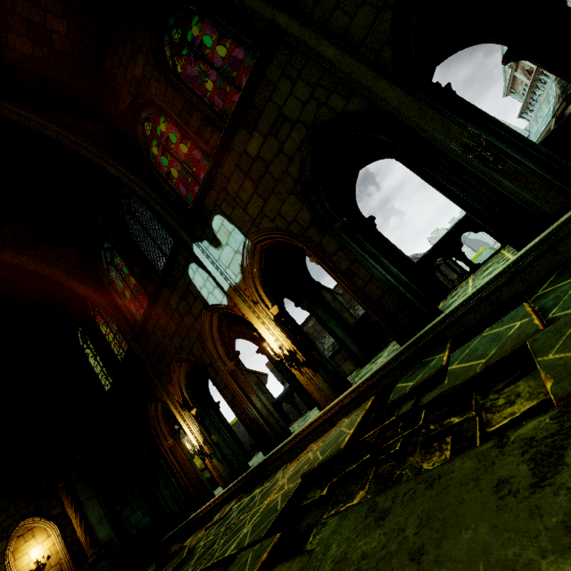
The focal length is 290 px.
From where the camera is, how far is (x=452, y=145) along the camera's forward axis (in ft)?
15.7

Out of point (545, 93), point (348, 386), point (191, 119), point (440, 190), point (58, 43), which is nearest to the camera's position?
point (440, 190)

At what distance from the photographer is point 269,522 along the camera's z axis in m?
4.17

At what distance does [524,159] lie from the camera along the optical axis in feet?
14.9

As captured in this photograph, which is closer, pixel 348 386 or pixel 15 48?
pixel 348 386

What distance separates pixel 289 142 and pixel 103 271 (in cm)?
1094

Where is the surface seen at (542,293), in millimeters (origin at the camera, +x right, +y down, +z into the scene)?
(3267, 108, 3637)

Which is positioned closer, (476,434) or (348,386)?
(476,434)

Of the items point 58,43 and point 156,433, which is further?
point 156,433

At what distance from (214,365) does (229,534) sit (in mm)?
4841

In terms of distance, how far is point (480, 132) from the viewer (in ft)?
15.7

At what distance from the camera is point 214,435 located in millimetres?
10656

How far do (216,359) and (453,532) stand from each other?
9008mm

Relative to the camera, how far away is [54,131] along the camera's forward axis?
359 inches

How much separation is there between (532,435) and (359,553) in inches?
43.6

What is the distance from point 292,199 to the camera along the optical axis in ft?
22.8

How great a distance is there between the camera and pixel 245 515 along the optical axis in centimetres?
577

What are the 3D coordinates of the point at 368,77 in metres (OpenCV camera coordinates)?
(1.58, -3.99, 5.46)

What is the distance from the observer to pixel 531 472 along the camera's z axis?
1.17 m

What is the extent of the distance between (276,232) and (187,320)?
15.7 ft

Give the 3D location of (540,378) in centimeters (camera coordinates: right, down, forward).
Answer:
(214, 78, 240)

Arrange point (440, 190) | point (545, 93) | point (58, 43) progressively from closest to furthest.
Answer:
1. point (440, 190)
2. point (58, 43)
3. point (545, 93)

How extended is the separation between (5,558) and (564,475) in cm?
2310
